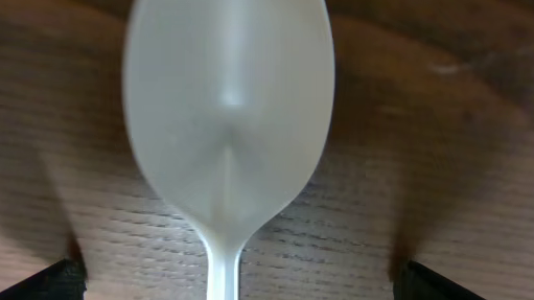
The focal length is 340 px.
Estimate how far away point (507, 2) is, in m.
0.06
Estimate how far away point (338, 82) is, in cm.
7.1
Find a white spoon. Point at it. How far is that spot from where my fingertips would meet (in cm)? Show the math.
Where the fingertips would meet: pixel (231, 279), depth ≈ 9.5 cm
White spoon: pixel (228, 78), depth ≈ 6.8 cm
Ahead = object depth - fingertip depth = 6.8 - 9.5 = -2.7 cm
Right of the fingertips ≈ 0.0 cm
Down from the fingertips ≈ -5.0 cm
Distance = sqrt(ahead^2 + right^2 + down^2) = sqrt((-2.7)^2 + 0.0^2 + (-5.0)^2) = 5.7 cm
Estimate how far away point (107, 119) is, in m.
0.07
